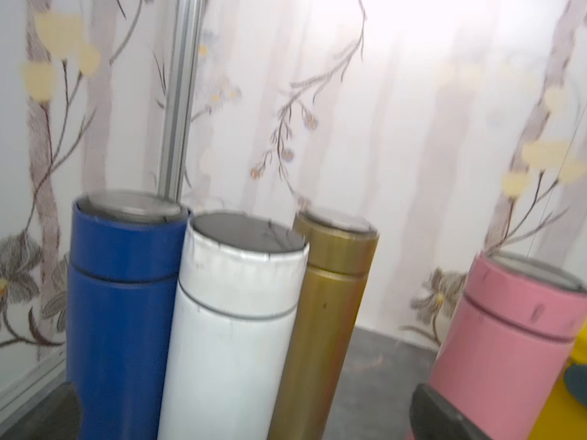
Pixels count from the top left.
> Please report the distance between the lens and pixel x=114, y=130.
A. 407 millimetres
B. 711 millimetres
A. 407 millimetres
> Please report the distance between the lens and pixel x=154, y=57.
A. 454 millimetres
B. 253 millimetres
A. 454 millimetres
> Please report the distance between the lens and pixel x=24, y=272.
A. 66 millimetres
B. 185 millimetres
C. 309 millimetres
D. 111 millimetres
C. 309 millimetres
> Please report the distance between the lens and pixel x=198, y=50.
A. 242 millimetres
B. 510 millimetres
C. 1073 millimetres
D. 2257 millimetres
B. 510 millimetres
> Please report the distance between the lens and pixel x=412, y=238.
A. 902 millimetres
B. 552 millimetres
B. 552 millimetres
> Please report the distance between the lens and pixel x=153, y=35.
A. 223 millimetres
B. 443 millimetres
B. 443 millimetres
